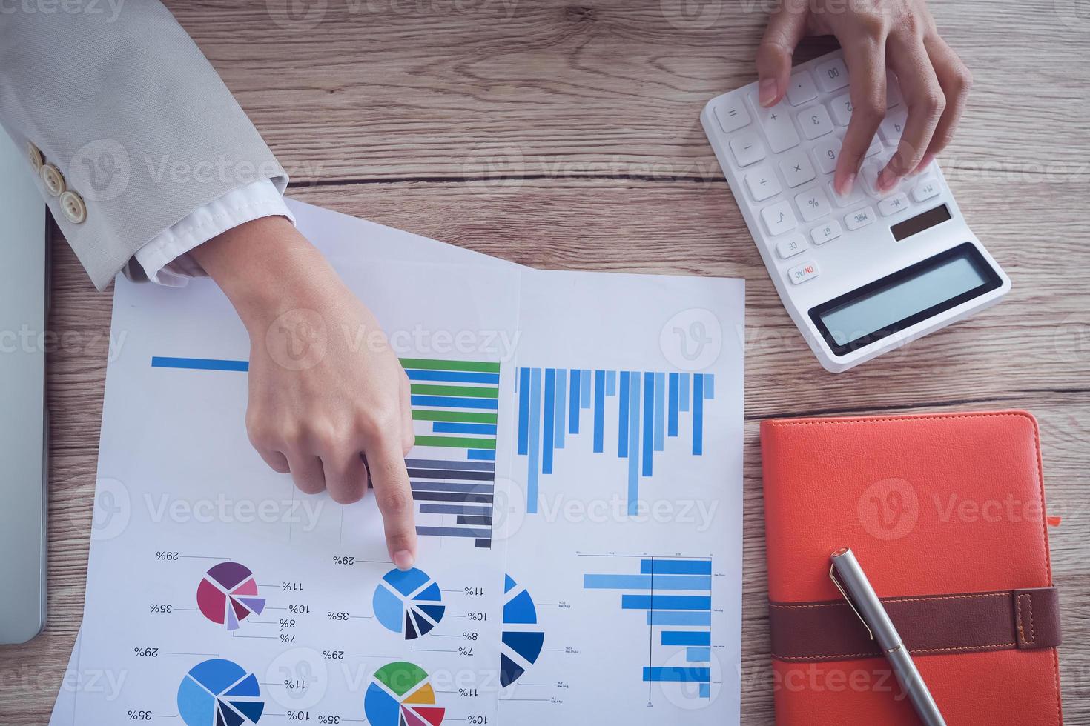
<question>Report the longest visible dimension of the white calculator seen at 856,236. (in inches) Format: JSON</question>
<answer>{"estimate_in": 6.3}</answer>
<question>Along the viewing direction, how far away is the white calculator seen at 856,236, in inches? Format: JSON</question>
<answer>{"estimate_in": 17.6}</answer>
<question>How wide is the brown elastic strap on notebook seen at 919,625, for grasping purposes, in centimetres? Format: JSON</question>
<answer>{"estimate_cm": 2.8}</answer>
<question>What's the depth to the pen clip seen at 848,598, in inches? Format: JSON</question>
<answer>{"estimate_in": 16.4}</answer>
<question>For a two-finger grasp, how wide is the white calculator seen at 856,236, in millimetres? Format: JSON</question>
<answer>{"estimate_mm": 104}</answer>
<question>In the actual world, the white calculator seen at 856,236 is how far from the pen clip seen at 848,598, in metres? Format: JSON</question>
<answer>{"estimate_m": 0.184}</answer>
